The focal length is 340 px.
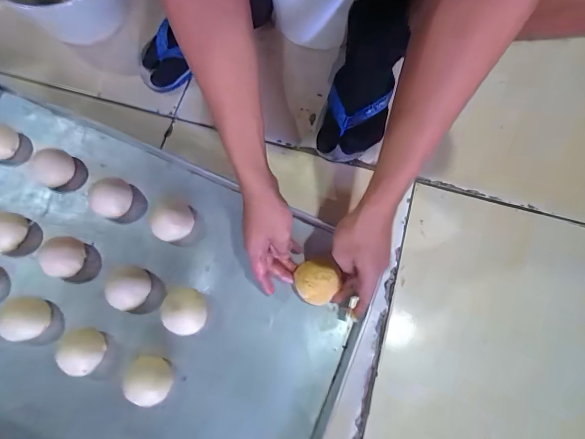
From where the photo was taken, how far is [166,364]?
0.449 meters

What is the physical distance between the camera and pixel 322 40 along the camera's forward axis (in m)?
0.578

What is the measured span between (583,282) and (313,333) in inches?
15.93

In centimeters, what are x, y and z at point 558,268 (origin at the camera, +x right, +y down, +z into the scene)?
(39.8, 7.4, 51.8)

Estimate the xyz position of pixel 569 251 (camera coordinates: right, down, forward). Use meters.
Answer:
(0.417, 0.048, 0.521)

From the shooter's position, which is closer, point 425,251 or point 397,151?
point 397,151

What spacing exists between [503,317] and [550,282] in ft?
0.312

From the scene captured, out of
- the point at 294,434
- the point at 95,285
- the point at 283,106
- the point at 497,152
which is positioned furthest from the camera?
the point at 497,152

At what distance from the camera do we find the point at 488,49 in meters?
0.260

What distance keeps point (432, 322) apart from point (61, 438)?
53.5 centimetres

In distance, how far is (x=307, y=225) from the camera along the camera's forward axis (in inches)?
20.43

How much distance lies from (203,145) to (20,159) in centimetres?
28.5

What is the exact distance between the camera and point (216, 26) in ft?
1.079

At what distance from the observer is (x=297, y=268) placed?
0.472 meters

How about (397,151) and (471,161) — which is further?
(471,161)

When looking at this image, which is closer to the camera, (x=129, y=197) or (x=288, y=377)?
(x=288, y=377)

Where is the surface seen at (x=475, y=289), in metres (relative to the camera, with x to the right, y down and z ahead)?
(0.269, 0.103, 0.507)

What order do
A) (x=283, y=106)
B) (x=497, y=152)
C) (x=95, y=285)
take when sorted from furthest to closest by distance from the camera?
(x=497, y=152) > (x=283, y=106) > (x=95, y=285)

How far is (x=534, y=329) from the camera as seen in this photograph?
49.6 cm

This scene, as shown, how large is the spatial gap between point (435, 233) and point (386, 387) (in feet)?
0.756

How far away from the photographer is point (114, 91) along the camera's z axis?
61.8cm

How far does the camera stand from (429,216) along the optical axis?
52.4cm

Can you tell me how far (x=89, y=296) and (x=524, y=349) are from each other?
615 mm
